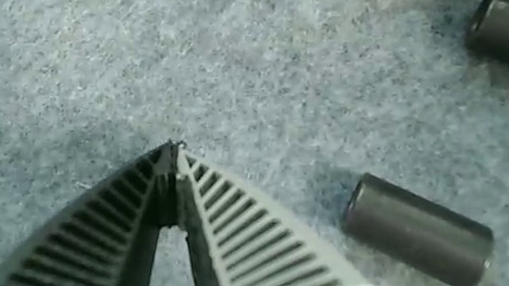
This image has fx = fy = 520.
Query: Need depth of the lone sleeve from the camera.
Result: 132 millimetres
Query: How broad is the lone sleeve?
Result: 17 millimetres
